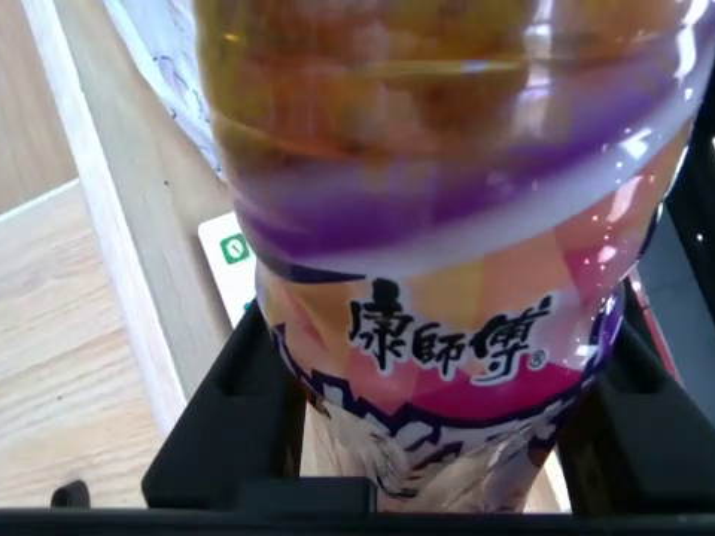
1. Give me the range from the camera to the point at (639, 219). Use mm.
The point at (639, 219) sits about 62 mm away.
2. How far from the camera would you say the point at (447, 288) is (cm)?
Looks like 6.2 cm.
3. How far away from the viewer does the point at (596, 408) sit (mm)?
The point at (596, 408) sits about 78 mm away.
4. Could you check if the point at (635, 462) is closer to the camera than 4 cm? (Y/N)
N
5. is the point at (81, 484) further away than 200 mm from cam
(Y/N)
Y
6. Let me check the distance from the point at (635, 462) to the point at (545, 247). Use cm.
It's about 3.5 cm.
